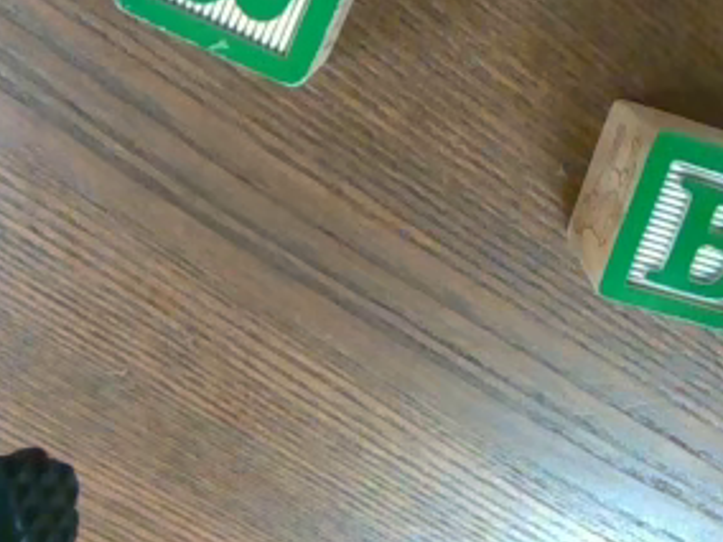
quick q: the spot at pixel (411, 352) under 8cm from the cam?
No

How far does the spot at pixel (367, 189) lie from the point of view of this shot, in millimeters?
162mm

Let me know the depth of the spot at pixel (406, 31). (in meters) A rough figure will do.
0.15m

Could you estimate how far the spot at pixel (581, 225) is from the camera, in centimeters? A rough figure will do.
15cm

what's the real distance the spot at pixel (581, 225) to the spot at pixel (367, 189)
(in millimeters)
42mm

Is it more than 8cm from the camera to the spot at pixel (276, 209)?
Yes

